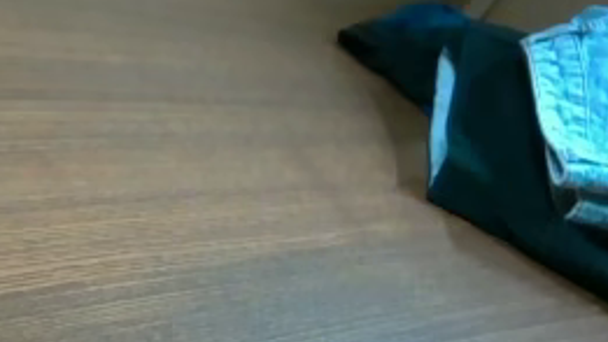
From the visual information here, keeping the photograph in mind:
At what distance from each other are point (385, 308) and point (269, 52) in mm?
317

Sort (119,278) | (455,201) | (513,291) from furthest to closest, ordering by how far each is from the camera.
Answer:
(455,201), (513,291), (119,278)

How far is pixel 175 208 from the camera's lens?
441 mm

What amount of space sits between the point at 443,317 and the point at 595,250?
167 millimetres

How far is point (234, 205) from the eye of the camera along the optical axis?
0.470 metres

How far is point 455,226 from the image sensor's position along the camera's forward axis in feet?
1.935

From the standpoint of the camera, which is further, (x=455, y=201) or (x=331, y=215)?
(x=455, y=201)

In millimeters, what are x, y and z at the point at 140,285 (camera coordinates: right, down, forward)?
(-82, 58, 374)

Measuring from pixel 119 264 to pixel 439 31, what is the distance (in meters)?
0.497

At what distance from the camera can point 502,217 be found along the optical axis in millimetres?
597

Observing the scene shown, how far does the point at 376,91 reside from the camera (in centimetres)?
74.3

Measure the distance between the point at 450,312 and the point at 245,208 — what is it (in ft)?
0.467

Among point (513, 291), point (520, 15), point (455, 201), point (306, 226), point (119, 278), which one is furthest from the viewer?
point (520, 15)

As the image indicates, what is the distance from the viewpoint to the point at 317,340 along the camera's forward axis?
0.406 m

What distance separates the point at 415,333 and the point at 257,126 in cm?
20.0

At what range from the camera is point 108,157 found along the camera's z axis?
447 mm

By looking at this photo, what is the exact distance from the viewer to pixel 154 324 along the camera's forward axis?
0.356 m

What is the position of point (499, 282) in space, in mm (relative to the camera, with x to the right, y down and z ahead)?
(132, 77, 552)

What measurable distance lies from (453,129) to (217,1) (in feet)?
0.883

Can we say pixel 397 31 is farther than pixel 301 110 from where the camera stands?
Yes

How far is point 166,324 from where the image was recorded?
0.361 meters

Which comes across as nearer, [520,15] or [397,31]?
[397,31]

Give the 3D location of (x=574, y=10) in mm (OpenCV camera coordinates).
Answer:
(337, -205, 1029)
